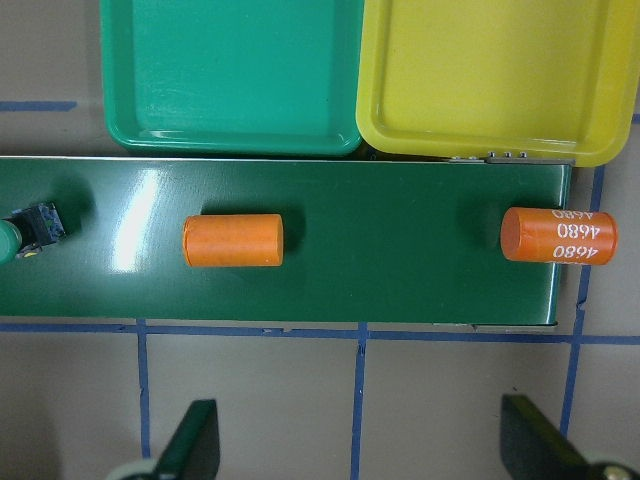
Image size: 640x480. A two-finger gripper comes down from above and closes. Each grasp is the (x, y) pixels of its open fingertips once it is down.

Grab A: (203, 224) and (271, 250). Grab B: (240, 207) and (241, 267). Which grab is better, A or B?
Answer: B

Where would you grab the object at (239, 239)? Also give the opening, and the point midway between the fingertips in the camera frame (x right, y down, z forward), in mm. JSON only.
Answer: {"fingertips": [[236, 201], [238, 272]], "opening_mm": 65, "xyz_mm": [-75, -2, 415]}

